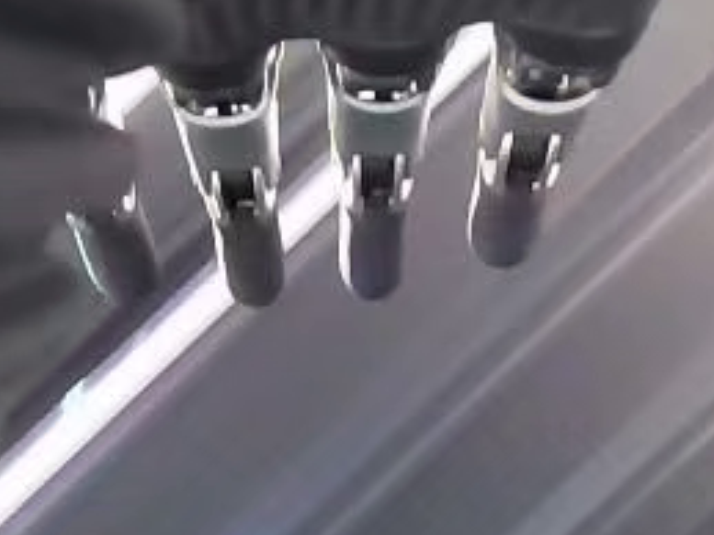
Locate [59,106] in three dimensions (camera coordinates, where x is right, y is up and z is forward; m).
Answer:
(-0.020, 0.011, 0.060)

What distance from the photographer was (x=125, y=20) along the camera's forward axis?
60mm

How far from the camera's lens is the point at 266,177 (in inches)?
6.84

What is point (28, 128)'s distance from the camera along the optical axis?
5.8 cm

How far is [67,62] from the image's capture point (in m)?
0.06

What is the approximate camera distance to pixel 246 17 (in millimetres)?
81

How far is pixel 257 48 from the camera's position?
0.304 feet

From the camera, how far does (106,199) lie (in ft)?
0.22

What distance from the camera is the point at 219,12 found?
0.08 m

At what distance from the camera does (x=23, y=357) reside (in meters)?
0.07
